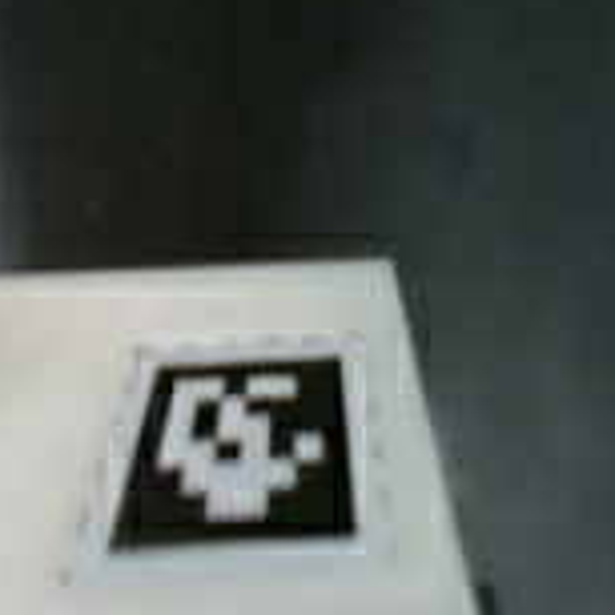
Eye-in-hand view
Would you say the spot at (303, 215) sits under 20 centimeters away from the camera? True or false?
True
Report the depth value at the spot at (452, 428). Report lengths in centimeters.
Maybe 14.1 centimeters.
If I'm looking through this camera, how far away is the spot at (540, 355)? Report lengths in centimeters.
13.7 centimeters or so.
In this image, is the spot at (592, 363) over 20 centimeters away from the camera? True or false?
False
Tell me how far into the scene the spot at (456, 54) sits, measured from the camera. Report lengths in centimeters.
Roughly 12.3 centimeters from the viewpoint.
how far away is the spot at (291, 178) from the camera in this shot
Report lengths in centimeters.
Estimated at 13.0 centimeters.
